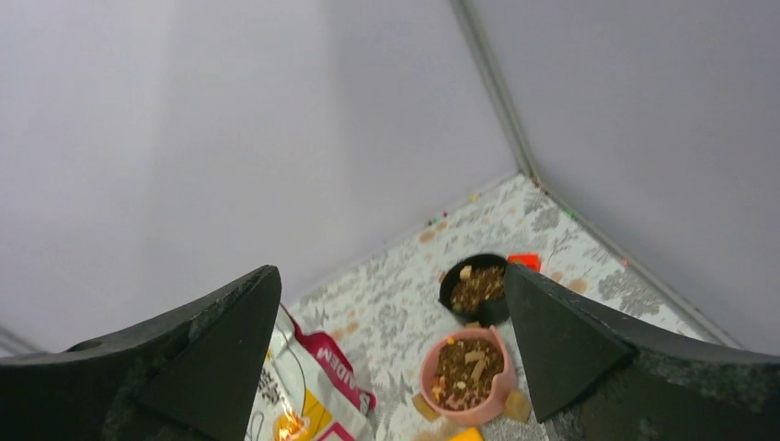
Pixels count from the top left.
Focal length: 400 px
tool tip to the glossy yellow cat bag near 303,386, distance please

43.4 cm

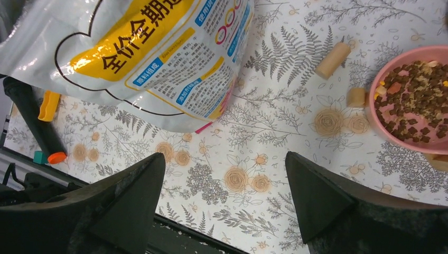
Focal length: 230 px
tool tip to the pink bowl near 422,52, distance please

28.8 cm

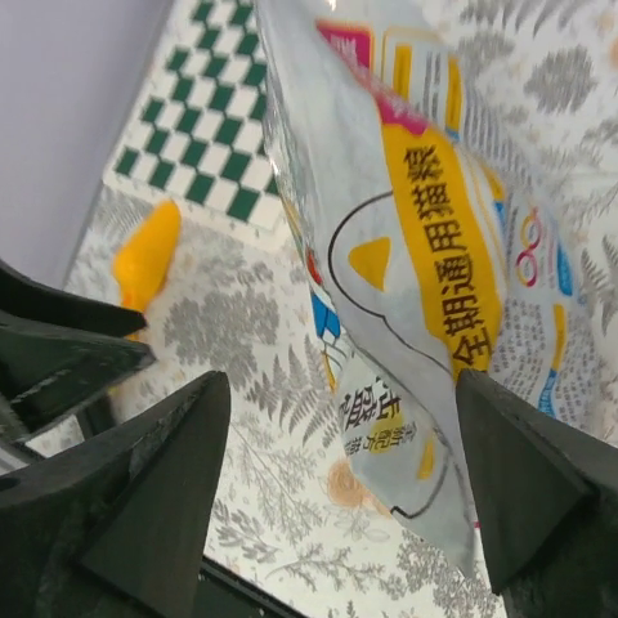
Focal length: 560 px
tool tip to the bag near 412,256, distance please

9.4 cm

